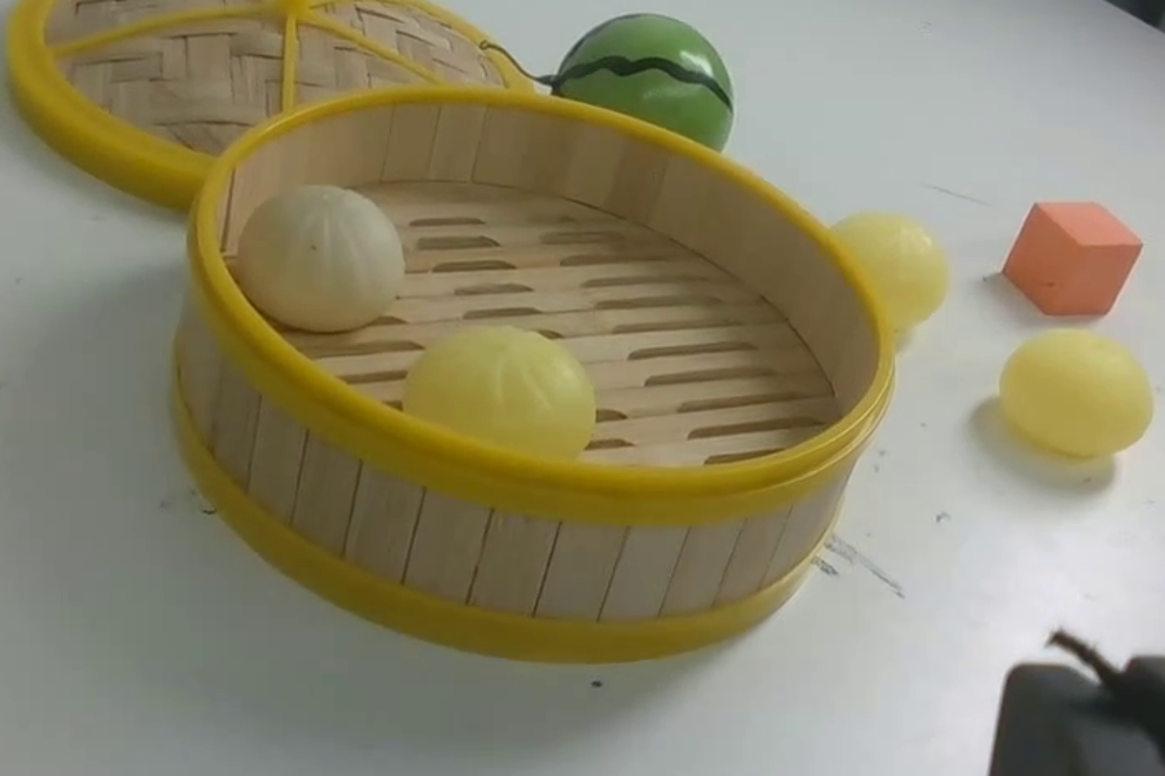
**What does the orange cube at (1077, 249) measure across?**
4.7 centimeters

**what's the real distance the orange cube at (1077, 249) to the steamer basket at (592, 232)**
21.1 centimeters

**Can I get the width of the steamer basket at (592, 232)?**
20.0 centimeters

